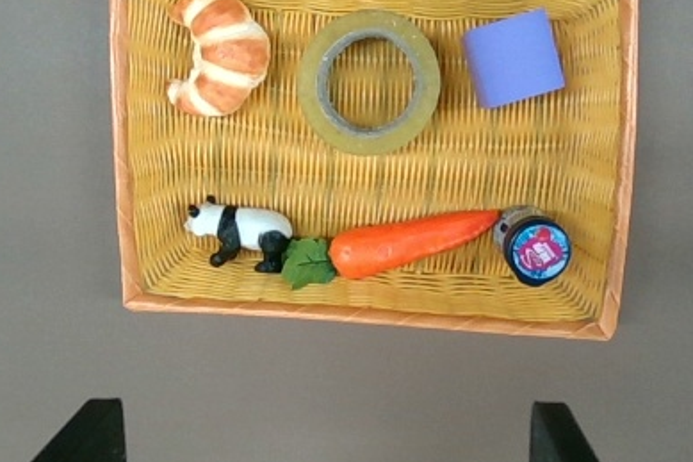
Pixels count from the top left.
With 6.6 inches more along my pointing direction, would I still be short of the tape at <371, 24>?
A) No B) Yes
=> B)
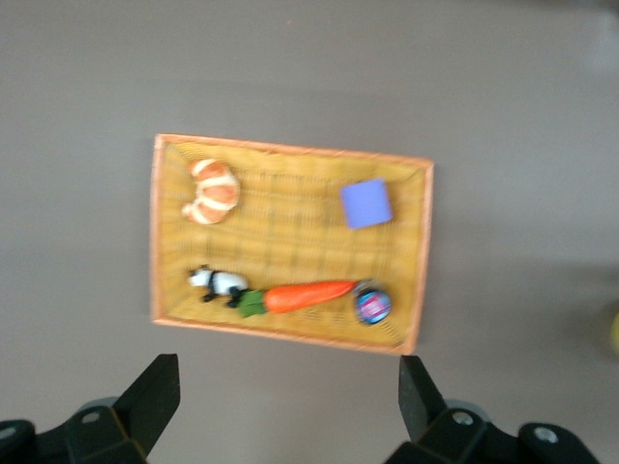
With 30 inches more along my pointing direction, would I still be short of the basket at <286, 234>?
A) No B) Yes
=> A)
